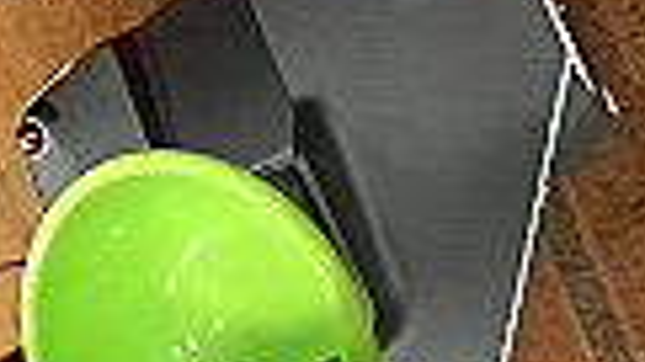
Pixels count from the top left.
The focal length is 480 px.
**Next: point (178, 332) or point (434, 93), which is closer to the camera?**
point (178, 332)

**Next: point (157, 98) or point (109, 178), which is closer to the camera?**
point (109, 178)

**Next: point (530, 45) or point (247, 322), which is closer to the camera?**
point (247, 322)

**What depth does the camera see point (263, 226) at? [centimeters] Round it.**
15 cm

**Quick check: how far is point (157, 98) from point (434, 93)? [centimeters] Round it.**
34 cm

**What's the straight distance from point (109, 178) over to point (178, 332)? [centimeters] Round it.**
6 cm

